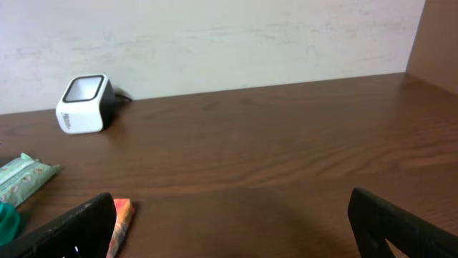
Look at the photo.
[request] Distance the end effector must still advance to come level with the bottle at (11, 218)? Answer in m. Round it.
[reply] The forward distance from the fingertips along the gripper's pointing direction to the bottle at (11, 218) is 0.14 m.
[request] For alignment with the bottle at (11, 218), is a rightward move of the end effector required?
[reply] Nope.
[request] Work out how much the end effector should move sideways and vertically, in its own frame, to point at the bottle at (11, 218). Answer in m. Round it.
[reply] Aligning the claw with the bottle at (11, 218) in the end effector's frame takes 0.27 m to the left and 0.15 m down.
